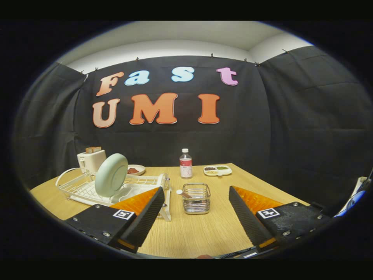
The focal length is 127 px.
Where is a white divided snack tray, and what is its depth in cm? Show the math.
Pixel: (217, 170)
Opposite edges: (203, 170), (231, 170)
Span in pixels = 231 − 203 = 28 px
True span ≈ 16.2 cm
Depth = focal length × true span ÷ span in pixels = 127 × 16.2 ÷ 28 = 73.5 cm
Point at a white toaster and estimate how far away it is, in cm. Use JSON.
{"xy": [92, 160], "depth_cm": 56.0}
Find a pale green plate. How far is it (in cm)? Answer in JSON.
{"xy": [111, 174], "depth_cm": 30.8}
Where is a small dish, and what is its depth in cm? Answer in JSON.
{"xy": [136, 169], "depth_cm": 73.9}
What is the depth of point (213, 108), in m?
0.88
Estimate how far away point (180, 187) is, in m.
0.53
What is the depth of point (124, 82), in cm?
80.6
